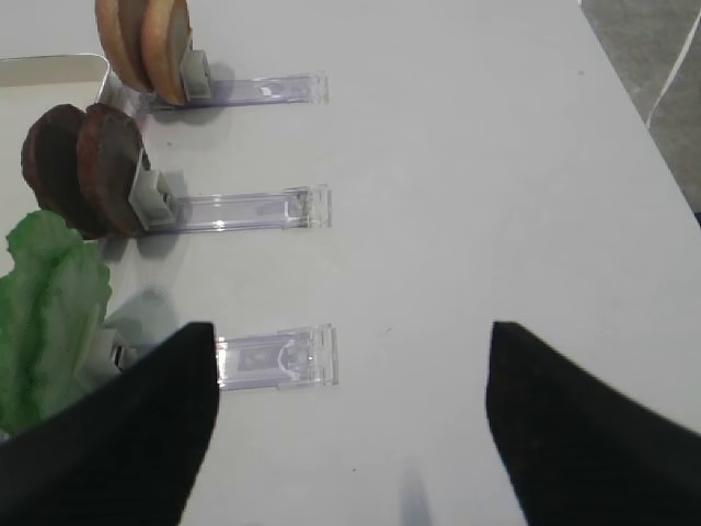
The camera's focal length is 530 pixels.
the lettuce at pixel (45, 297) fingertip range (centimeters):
17
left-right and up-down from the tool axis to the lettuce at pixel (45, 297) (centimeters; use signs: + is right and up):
[-13, -4]
